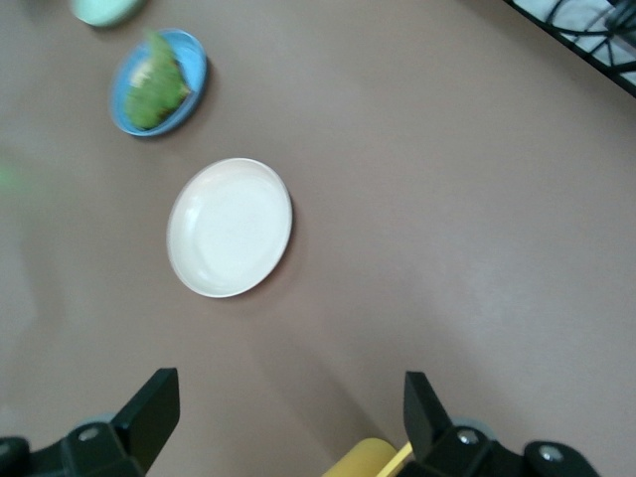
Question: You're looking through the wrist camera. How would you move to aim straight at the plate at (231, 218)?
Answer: 11.3 cm to the left, 4.6 cm up

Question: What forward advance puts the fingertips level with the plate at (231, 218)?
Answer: 39.6 cm

